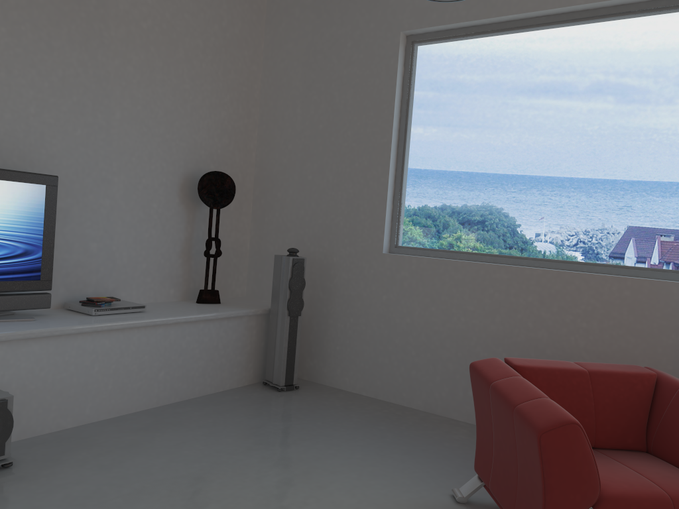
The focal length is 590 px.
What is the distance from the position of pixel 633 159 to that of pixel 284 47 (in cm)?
319

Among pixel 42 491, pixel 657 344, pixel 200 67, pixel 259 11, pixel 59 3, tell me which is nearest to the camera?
pixel 42 491

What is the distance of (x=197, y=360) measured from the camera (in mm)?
4478

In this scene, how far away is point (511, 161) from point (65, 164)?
3.20 metres

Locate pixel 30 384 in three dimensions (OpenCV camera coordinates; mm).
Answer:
(-1804, 756, 3430)

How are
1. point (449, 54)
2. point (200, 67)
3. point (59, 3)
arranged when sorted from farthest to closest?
point (200, 67) → point (449, 54) → point (59, 3)

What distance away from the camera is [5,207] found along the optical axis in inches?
141

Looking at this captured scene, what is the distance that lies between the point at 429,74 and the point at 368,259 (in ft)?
5.19

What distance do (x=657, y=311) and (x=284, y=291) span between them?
8.88 feet

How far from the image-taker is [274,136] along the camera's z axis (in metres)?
5.52

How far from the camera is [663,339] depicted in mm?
3663

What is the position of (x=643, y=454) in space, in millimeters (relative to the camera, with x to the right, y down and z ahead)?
(1508, 995, 2918)

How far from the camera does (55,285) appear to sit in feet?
13.5

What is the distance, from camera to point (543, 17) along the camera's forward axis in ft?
13.8

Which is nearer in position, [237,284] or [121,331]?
[121,331]

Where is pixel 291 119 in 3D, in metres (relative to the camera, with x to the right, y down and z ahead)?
(-0.44, -1.24, 5.40)

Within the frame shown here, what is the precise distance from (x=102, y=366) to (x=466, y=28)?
11.8ft

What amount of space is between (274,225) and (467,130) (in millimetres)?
1981

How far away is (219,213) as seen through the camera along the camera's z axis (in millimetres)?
5017

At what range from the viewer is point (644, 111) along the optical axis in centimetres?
385

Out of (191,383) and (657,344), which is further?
(191,383)

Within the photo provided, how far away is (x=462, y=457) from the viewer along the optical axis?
145 inches

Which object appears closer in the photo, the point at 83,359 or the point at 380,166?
the point at 83,359
